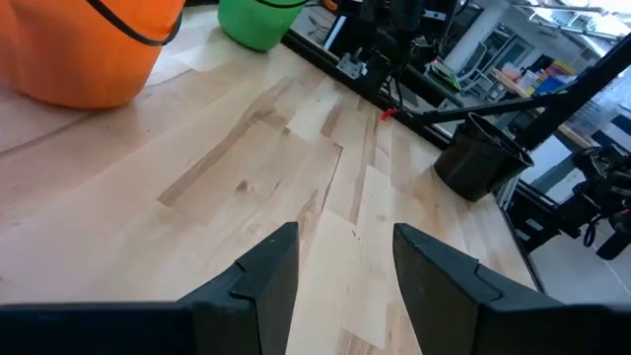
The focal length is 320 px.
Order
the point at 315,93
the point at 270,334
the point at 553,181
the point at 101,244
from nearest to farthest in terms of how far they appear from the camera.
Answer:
the point at 270,334, the point at 101,244, the point at 315,93, the point at 553,181

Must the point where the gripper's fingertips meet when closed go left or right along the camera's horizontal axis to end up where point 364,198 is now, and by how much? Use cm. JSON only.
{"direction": "right", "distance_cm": 5.0}

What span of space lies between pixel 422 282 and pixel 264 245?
4.3 cm

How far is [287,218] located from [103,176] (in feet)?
0.52

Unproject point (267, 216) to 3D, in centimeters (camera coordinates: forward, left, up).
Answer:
(30.2, 4.8, -3.4)

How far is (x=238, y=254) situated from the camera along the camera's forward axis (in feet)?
0.84

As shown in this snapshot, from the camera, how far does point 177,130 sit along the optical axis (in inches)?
12.69

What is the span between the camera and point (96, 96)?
0.26 m

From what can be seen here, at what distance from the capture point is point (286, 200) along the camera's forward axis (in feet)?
1.09

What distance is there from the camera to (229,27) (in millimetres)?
554

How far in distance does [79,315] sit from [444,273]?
0.216 ft

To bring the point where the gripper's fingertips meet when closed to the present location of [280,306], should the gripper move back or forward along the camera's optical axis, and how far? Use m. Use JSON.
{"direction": "back", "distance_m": 0.035}

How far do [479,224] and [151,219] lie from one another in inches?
20.24

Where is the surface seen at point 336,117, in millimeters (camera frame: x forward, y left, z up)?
(558, -32, 110)

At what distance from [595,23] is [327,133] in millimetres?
5948

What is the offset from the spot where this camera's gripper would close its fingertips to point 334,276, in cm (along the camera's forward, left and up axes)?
(18.2, -0.5, -6.8)

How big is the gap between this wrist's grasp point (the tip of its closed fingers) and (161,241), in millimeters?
174

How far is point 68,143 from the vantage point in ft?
0.81

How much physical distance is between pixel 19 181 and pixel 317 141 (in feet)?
1.06

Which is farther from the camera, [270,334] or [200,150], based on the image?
[200,150]

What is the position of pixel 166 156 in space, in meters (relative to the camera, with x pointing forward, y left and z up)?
(0.289, 0.138, 0.022)

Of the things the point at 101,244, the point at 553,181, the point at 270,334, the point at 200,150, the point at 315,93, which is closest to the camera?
the point at 270,334

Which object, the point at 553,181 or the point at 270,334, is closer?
the point at 270,334

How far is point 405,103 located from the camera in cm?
82.2

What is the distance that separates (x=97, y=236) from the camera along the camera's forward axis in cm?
20.9

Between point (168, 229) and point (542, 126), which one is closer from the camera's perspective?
point (168, 229)

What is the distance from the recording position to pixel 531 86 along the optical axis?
2806 millimetres
